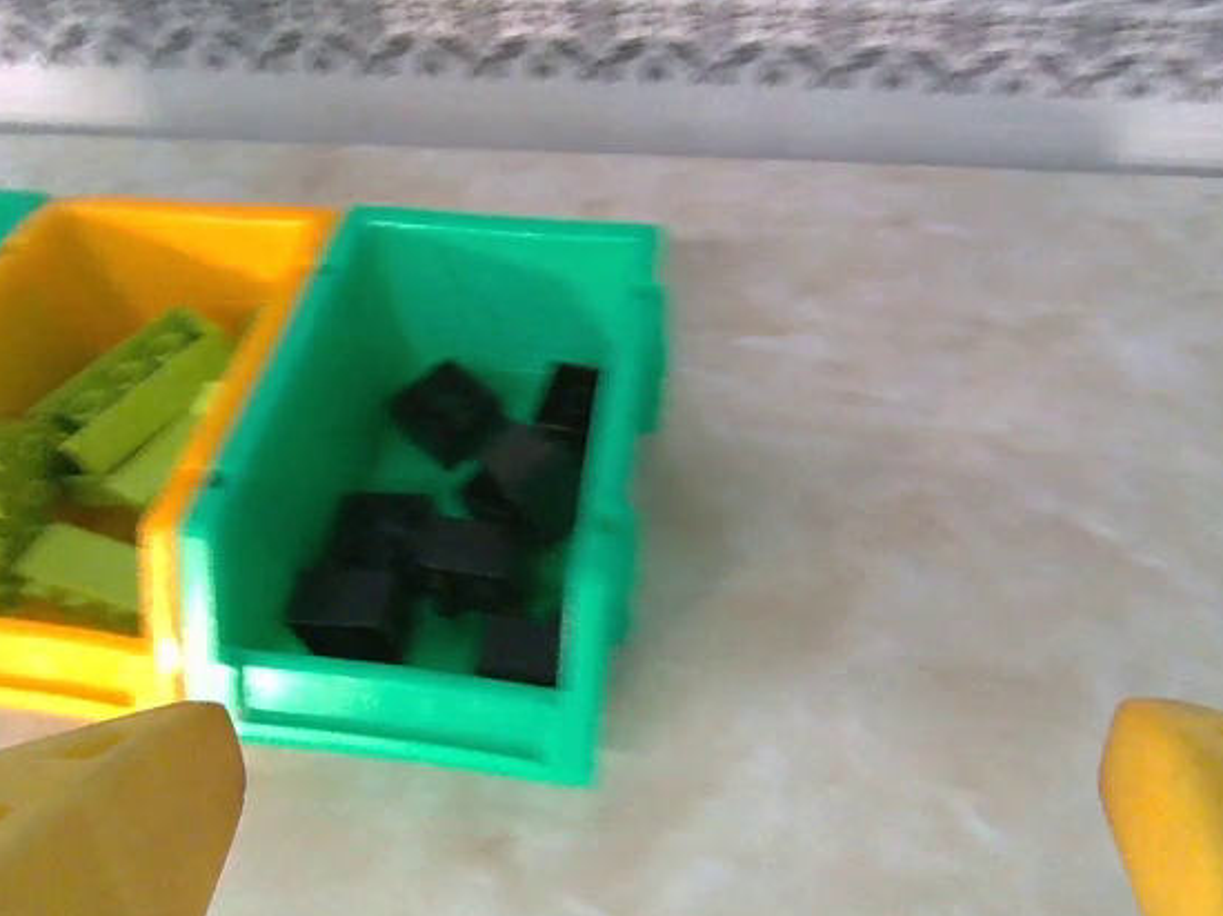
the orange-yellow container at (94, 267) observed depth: 0.345 m.
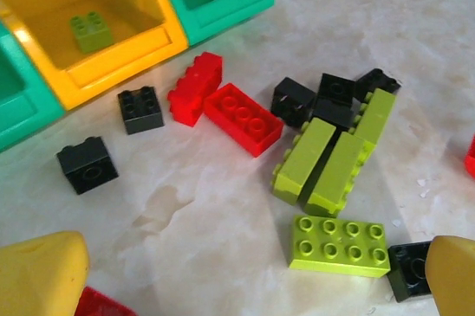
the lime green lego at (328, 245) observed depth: 0.220 m.
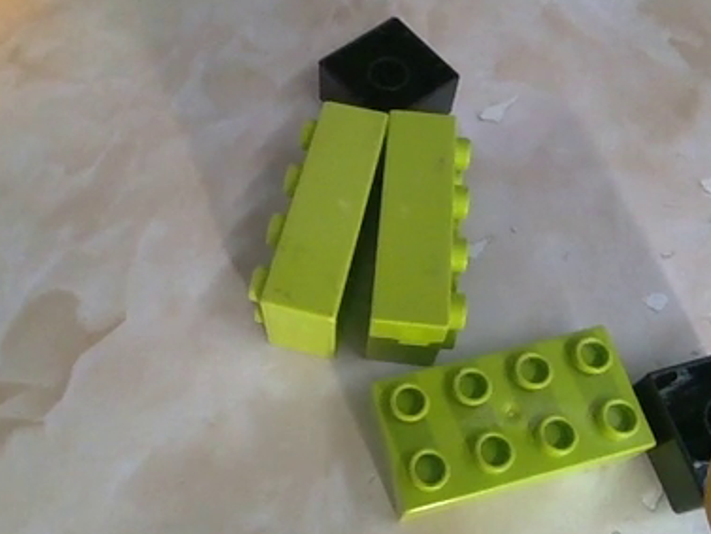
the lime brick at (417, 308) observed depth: 0.182 m.
